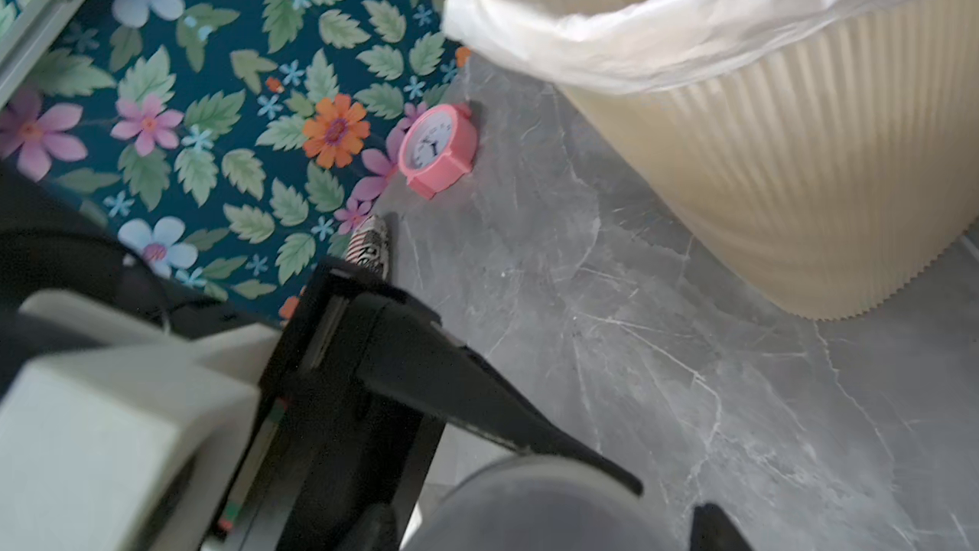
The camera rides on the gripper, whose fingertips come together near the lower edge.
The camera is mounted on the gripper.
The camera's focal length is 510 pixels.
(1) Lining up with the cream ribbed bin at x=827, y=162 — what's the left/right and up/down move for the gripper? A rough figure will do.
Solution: About 0.12 metres right and 0.02 metres up.
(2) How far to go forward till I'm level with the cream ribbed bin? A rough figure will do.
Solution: 0.13 metres.
